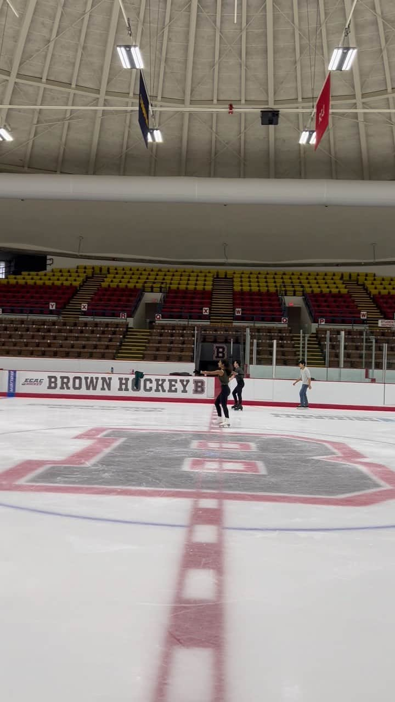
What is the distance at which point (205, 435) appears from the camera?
9.14 m

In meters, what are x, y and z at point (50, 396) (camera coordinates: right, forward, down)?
(-4.59, 17.58, 1.42)

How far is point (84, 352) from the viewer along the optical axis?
20438 mm

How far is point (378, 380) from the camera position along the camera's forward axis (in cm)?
1692

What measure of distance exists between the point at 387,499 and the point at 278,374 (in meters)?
13.0

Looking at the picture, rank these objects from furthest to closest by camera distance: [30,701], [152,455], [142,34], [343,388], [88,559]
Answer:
[142,34] → [343,388] → [152,455] → [88,559] → [30,701]

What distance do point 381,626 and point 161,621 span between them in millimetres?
895

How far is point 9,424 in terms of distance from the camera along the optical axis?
9.52 m

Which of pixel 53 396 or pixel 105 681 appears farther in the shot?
pixel 53 396

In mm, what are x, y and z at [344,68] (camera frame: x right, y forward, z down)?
(3431, 13141, -6599)

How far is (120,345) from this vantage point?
2209 centimetres

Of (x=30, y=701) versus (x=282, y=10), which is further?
(x=282, y=10)

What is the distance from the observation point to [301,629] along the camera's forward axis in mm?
2240

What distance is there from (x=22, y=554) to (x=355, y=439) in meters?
6.87

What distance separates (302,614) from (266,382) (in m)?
15.3

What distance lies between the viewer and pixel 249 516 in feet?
13.4

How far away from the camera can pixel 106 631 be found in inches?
85.7

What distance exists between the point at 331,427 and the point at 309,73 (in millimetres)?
16007

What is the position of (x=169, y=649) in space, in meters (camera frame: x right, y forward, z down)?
(-0.10, 2.06, 1.09)

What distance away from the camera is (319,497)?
15.6 feet

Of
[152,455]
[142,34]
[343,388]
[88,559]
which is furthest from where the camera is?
[142,34]

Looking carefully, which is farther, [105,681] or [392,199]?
[392,199]

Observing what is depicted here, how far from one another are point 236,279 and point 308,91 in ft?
34.6
